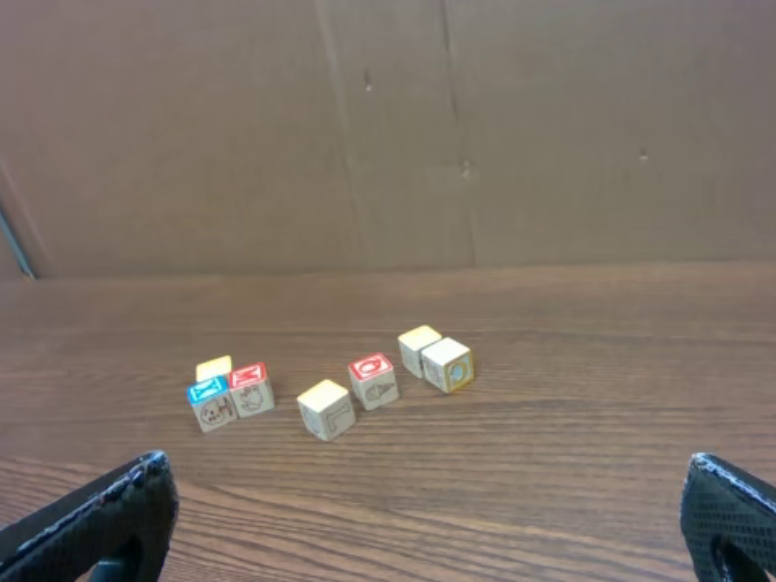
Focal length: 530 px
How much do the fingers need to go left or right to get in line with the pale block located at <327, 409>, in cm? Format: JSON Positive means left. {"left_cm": 7.4}
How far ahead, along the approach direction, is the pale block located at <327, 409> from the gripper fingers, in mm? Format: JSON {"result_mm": 245}
